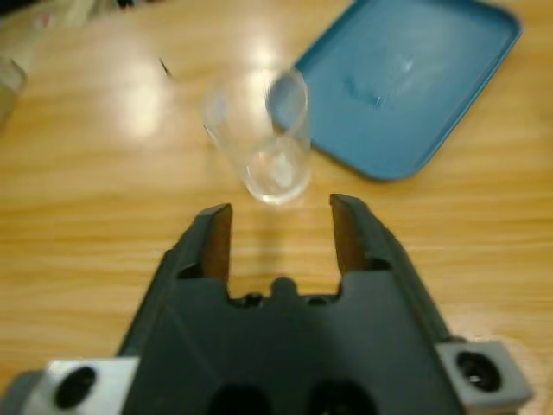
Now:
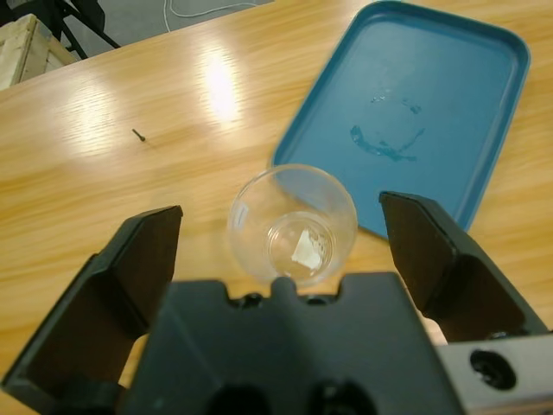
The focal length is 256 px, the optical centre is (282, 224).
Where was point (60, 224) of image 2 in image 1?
[90, 133]
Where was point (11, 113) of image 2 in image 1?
[69, 47]
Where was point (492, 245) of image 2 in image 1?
[450, 185]
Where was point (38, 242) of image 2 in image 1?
[70, 145]
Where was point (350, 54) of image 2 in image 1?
[359, 18]
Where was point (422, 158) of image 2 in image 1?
[403, 108]
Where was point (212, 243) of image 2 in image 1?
[207, 159]
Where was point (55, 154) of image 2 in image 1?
[97, 80]
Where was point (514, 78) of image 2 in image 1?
[504, 48]
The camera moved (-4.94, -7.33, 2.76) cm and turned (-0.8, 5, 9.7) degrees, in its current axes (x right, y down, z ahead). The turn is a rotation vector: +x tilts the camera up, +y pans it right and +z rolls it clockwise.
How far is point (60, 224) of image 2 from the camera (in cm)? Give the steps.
In image 1: (90, 133)
Lens distortion: small
With the camera's turn undone = (90, 133) rotated by (0.8, -5, -9.7) degrees = (37, 160)
Disparity in y = 160 - 224 = -64 px
Pixels from centre = 160 - 224 = -64 px
Depth = (focal length * move down - pixels from centre * move ahead) / disparity = (256 * (-7.33) - (-64) * 2.76) / (-64) = (-1876.48 - (-176.64)) / (-64) = -1699.84 / (-64) = 26.6 cm
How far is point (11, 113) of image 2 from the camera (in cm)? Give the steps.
In image 1: (69, 47)
Lens distortion: too large to triangulate
Estimated depth: about 33.3 cm
